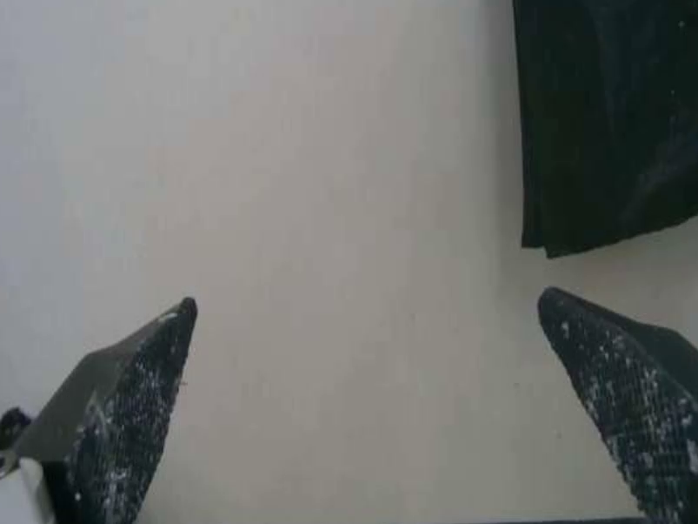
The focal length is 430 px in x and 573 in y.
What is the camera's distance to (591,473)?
59.1 cm

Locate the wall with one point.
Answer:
(364, 304)

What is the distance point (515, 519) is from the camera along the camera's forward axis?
63.8 centimetres

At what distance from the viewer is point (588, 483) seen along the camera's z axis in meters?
0.60

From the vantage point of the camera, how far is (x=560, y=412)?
55.5cm

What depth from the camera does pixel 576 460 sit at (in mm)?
586

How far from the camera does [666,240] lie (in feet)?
1.57

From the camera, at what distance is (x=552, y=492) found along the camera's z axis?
61.2 centimetres

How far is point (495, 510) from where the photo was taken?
2.081 ft
